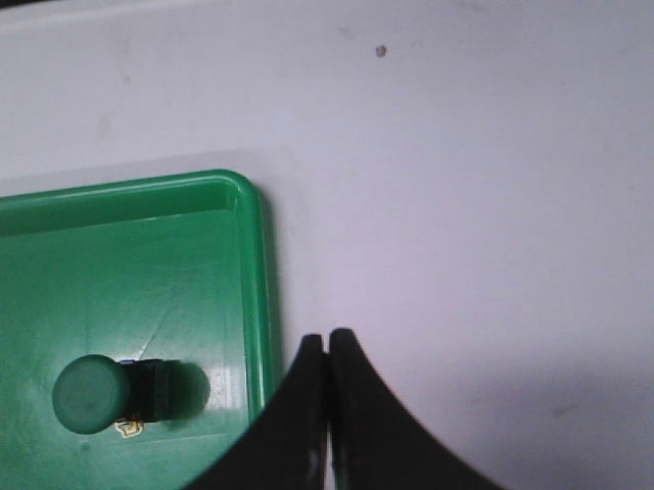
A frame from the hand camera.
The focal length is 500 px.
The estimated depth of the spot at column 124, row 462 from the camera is 32 cm.
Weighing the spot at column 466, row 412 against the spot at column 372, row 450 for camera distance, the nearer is the spot at column 372, row 450.
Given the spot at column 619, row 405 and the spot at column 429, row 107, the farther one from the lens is the spot at column 429, row 107.
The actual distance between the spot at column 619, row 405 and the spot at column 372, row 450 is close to 30 cm.
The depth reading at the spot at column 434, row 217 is 35 cm.
